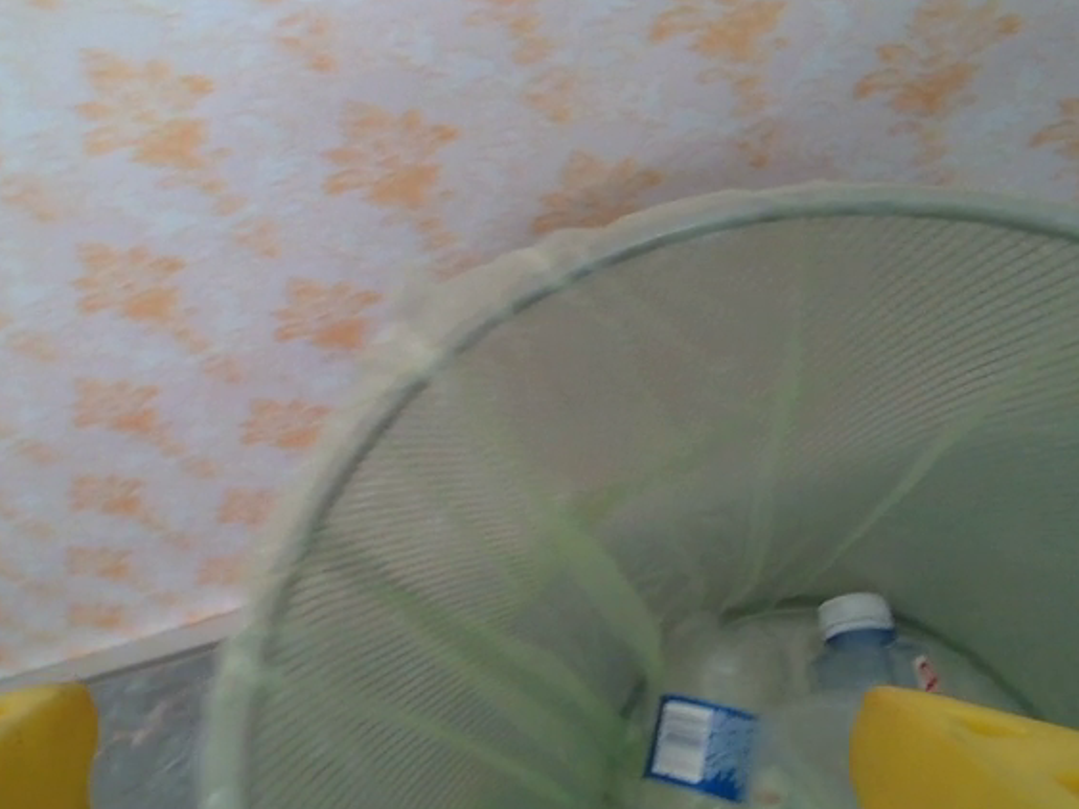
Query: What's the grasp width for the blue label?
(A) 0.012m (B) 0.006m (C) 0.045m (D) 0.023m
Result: (C) 0.045m
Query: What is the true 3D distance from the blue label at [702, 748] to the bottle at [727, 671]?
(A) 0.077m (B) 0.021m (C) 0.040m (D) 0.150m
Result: (C) 0.040m
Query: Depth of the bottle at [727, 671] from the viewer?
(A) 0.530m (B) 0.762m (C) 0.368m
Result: (C) 0.368m
